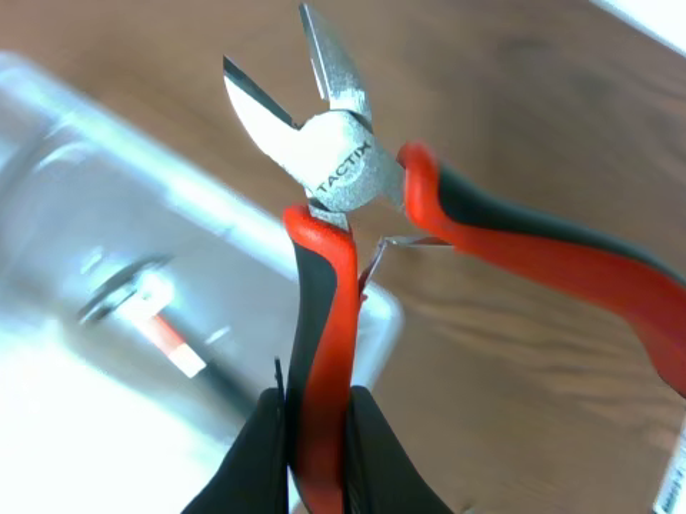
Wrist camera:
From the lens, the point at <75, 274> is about 36 centimetres away.
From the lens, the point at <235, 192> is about 39 centimetres away.
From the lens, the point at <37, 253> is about 36 centimetres away.
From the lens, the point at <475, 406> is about 42 centimetres away.
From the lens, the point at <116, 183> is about 37 centimetres away.
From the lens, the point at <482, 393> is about 42 centimetres away.
